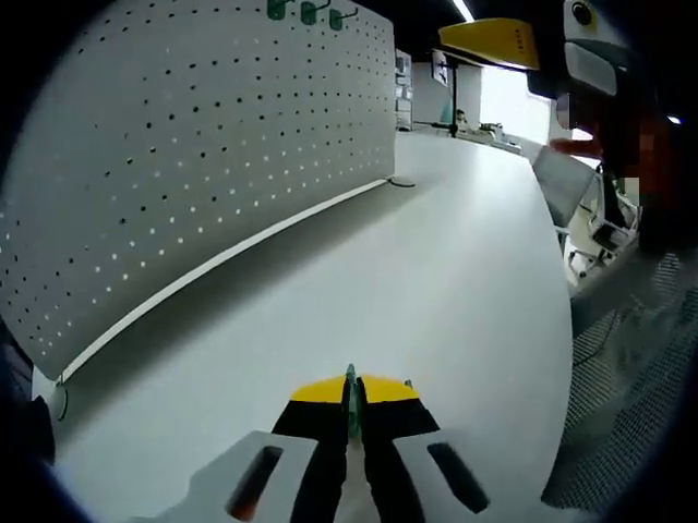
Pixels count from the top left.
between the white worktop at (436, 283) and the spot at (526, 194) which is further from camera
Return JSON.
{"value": "spot at (526, 194)"}
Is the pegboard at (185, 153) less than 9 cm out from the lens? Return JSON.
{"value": false}
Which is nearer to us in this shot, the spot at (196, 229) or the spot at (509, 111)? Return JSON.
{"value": "spot at (196, 229)"}
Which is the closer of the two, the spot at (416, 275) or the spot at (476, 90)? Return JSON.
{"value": "spot at (416, 275)"}
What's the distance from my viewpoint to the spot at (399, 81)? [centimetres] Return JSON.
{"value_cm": 331}
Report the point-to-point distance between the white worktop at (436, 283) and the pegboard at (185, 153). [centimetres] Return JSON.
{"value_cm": 28}
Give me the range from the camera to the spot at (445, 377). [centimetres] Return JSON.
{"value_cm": 14}
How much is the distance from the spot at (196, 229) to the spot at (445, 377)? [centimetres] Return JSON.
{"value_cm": 27}
